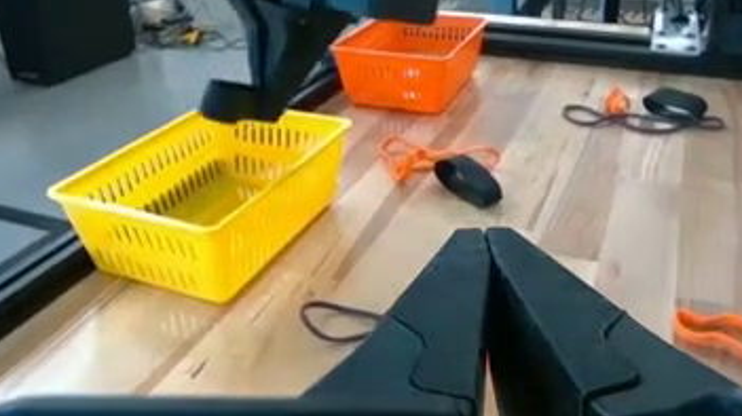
quick one: gripper goes right, does it move toward the yellow basket located at [161, 191]?
(A) Yes
(B) No

B

Does the gripper undershoot the yellow basket located at [161, 191] with its fingertips when it advances 13 cm in its pointing direction?
(A) Yes
(B) No

A

